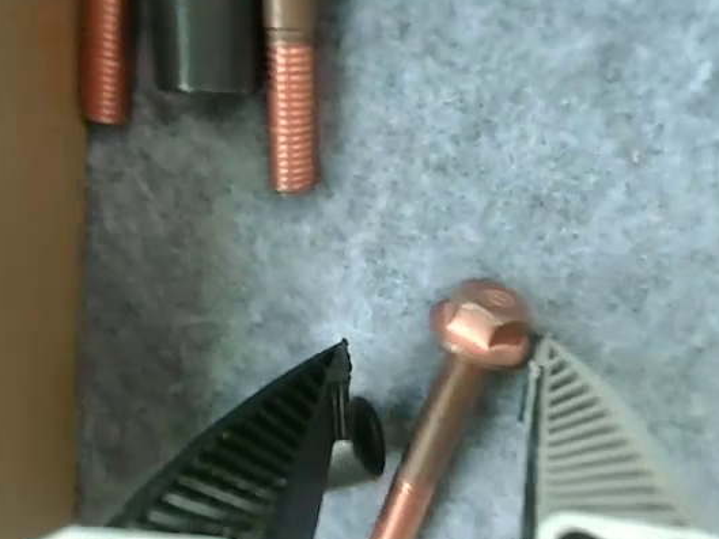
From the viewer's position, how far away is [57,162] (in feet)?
0.39

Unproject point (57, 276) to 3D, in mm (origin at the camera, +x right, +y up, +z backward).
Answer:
(-60, -1, -126)

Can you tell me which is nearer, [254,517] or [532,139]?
[254,517]

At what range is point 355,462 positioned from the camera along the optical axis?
127 millimetres

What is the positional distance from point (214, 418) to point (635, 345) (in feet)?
0.32

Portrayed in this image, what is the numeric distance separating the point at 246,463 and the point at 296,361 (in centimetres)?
4.4

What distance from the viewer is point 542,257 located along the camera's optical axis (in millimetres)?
119

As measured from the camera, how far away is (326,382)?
0.378 feet

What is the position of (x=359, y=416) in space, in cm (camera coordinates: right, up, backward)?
(0.0, -3.2, -13.2)

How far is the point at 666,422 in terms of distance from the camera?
126 millimetres

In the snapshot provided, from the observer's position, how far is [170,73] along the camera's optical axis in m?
0.11

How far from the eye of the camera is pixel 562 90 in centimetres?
10.8

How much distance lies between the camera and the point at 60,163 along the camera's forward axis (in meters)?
0.12

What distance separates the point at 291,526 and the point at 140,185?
77 millimetres

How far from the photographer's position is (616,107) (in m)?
0.11

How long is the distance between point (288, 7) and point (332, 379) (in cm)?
6.6

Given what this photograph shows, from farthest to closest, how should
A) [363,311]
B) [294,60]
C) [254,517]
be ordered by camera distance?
[363,311]
[294,60]
[254,517]

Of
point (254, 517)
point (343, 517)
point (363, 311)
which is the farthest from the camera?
point (343, 517)

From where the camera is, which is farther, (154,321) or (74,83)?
(154,321)

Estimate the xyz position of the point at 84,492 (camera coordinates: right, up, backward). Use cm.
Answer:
(-7.0, -5.7, -16.2)

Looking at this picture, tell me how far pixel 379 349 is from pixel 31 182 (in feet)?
0.24

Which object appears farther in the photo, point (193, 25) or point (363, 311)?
point (363, 311)

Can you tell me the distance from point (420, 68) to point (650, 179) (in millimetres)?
47
